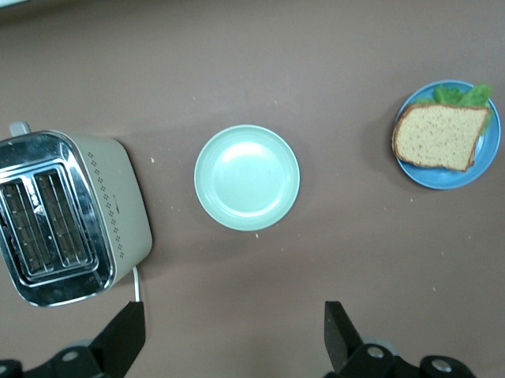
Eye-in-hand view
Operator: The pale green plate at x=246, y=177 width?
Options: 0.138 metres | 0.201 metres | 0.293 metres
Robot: 0.201 metres
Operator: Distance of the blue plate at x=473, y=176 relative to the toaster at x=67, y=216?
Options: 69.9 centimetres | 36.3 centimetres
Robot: 69.9 centimetres
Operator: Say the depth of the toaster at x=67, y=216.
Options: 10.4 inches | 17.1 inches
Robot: 17.1 inches
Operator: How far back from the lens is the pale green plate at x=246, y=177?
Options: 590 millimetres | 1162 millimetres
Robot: 590 millimetres
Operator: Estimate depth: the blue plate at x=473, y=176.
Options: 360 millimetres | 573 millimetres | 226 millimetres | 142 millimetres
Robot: 573 millimetres
